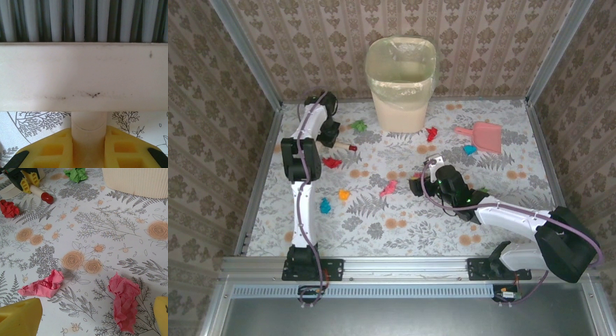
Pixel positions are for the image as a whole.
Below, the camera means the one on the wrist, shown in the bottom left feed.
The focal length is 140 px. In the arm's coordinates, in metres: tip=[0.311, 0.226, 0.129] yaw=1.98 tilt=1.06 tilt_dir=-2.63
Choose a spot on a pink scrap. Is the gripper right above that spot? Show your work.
Pink scrap: at (124, 301)
Going straight down, the gripper lands at: (111, 325)
Error right in the image ≈ 0.020 m
Error up in the image ≈ 0.026 m
Image right, in the arm's axes = (cos(yaw), sin(yaw)) = (cos(1.98), sin(1.98)) = (-0.398, 0.917)
Image up, in the arm's axes = (-sin(yaw), cos(yaw)) = (-0.917, -0.398)
Move = error right × image right + error up × image up = 0.020 × (-0.398, 0.917) + 0.026 × (-0.917, -0.398) = (-0.032, 0.008) m
Goal = tip + move = (0.311, 0.226) + (-0.032, 0.008) = (0.279, 0.234) m
Distance to move = √((-0.032)² + 0.008²) = 0.033 m
Lined up (within 0.02 m)? 0.033 ≥ 0.02, so no
